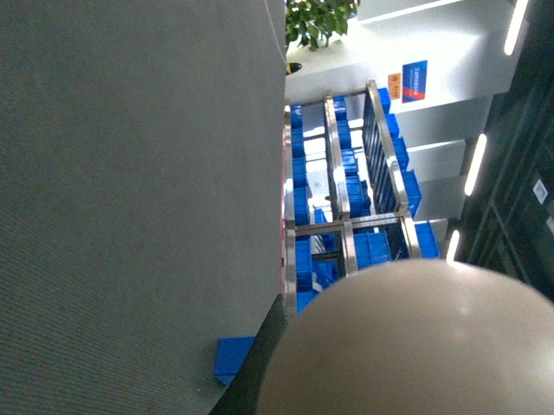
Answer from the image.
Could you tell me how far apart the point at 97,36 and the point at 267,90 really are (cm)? ~69.5 centimeters
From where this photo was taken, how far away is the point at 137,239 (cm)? ~29.7 centimeters
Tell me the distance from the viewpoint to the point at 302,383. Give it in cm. ~7.1 centimeters
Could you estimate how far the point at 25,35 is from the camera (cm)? ~21.7 centimeters
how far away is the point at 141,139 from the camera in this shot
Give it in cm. ~32.8 centimeters
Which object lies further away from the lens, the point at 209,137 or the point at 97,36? the point at 209,137
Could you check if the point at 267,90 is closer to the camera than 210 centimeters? yes
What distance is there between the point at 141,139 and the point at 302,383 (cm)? ~31.1 centimeters
